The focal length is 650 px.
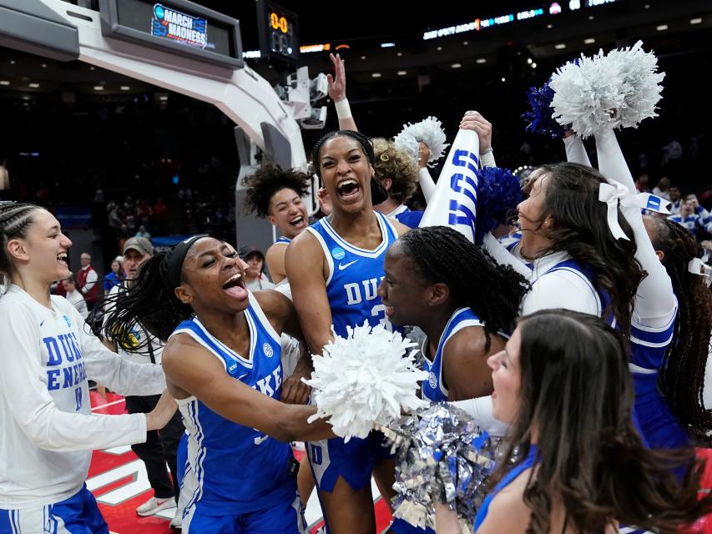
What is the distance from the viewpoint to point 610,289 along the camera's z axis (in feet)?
5.93

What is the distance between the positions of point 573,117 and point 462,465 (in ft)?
4.25

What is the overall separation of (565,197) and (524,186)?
0.82 feet

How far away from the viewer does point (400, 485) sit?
60.0 inches

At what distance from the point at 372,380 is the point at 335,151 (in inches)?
50.2

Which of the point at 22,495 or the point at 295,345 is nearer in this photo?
the point at 22,495

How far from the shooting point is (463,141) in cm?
261

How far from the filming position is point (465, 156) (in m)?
2.56

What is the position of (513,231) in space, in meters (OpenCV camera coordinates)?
(0.68, -0.15, 2.82)

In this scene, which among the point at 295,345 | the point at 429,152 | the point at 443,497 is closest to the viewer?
the point at 443,497

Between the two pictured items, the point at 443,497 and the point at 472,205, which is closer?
the point at 443,497

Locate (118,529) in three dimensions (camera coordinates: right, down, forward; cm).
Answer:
(-138, 153, 377)

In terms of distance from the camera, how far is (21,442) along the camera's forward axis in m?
2.17

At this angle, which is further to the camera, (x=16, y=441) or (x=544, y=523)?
(x=16, y=441)

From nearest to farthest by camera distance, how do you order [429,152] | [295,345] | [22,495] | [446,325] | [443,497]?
1. [443,497]
2. [446,325]
3. [22,495]
4. [295,345]
5. [429,152]

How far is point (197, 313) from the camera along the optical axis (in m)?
2.27

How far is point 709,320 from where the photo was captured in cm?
233

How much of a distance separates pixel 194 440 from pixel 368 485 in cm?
64

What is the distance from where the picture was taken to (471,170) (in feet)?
8.19

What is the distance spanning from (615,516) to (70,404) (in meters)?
1.91

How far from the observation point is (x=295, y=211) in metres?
4.21

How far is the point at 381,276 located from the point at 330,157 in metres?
0.52

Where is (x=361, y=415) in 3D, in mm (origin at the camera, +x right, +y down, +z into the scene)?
(14, 353, 1542)
